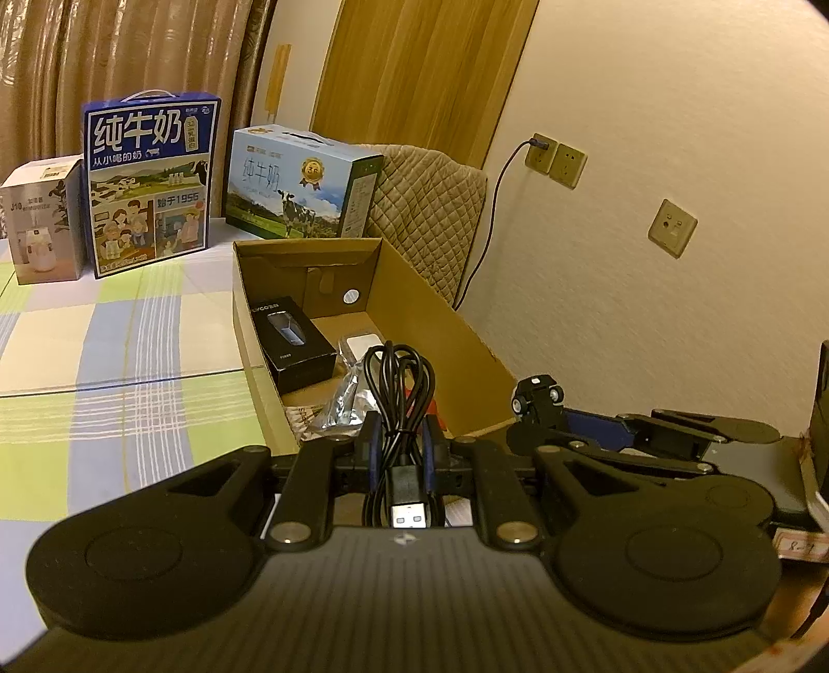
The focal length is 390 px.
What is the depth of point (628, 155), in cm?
64.9
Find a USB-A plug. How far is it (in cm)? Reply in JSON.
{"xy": [409, 515], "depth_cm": 11.5}
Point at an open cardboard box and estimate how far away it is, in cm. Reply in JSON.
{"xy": [455, 331], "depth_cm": 42.0}
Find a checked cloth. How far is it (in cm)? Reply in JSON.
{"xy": [129, 331], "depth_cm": 42.8}
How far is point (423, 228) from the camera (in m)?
0.951
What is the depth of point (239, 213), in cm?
70.3
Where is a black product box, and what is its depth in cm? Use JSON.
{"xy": [293, 341], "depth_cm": 43.9}
